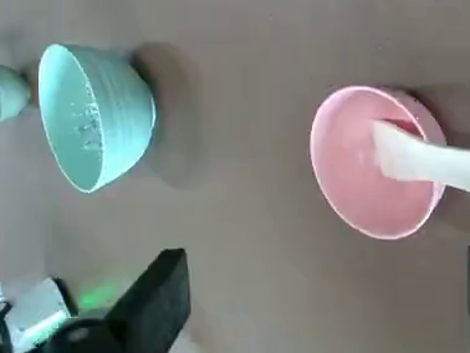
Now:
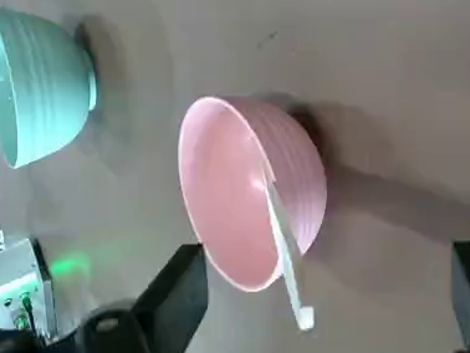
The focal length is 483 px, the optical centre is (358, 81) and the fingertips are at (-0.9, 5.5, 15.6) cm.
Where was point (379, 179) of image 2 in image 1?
out of view
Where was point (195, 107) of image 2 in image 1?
[335, 96]
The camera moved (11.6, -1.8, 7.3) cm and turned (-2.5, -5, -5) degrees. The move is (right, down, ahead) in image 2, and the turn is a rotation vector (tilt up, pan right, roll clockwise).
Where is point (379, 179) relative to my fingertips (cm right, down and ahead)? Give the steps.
Match in image 1: out of view, so can't triangulate
Depth ~ 27.5 cm
Right of the camera = (x - centre x) * depth / focal length = (379 - 358) * 27.5 / 483 = 1.2 cm
Down from the camera = (y - centre y) * depth / focal length = (179 - 81) * 27.5 / 483 = 5.6 cm
Offset = (right, down, depth) - fingertips = (1.2, 5.6, 27.5) - (-0.9, 5.5, 15.6) = (2.1, 0.1, 11.9) cm
If I closed now, would that point be between the fingertips? no
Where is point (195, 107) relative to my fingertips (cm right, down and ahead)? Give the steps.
Match in image 1: (335, 96)
Lens distortion: small
Corrected for the turn = (335, 96) rotated by (2.5, 5, 5) degrees = (377, 75)
Shift in x = 377 - 195 = 182 px
Pixels from centre = 377 - 358 = 19 px
Depth = (focal length * move right - pixels from centre * move ahead) / shift = (483 * 11.6 - 19 * 7.3) / 182 = (5602.8 - 138.7) / 182 = 5464.1 / 182 = 30.0 cm
Right of the camera = (x - centre x) * depth / focal length = (195 - 358) * 30.0 / 483 = -10.1 cm
Down from the camera = (y - centre y) * depth / focal length = (107 - 81) * 30.0 / 483 = 1.6 cm
Offset = (right, down, depth) - fingertips = (-10.1, 1.6, 30.0) - (-0.9, 5.5, 15.6) = (-9.2, -3.9, 14.4) cm
If I closed now, would that point be between the fingertips? no
